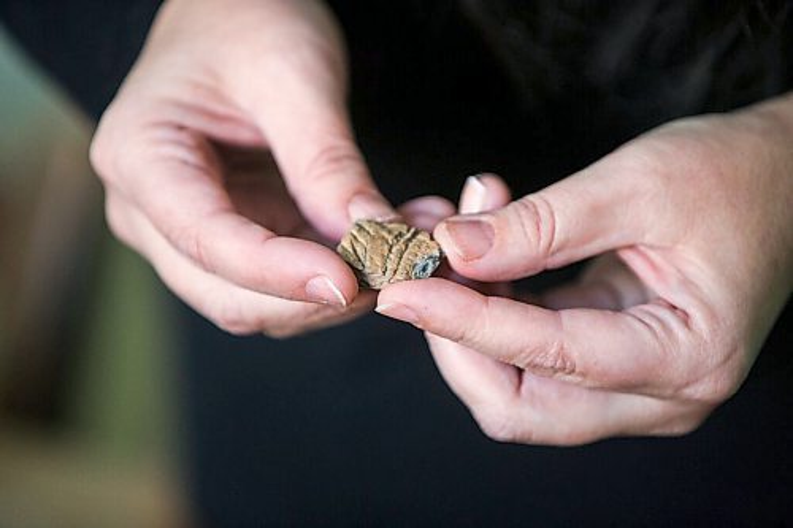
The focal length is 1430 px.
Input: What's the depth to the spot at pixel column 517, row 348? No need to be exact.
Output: 34 centimetres
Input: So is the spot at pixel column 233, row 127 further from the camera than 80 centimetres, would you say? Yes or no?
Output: no
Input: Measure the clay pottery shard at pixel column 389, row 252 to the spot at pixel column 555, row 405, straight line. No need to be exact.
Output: 6 centimetres
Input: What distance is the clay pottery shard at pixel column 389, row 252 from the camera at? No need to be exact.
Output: 35 centimetres
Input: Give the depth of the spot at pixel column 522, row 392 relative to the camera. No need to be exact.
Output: 37 centimetres
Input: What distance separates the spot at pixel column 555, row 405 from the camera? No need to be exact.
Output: 36 centimetres
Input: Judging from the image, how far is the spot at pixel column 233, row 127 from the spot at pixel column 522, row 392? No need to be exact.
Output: 11 centimetres
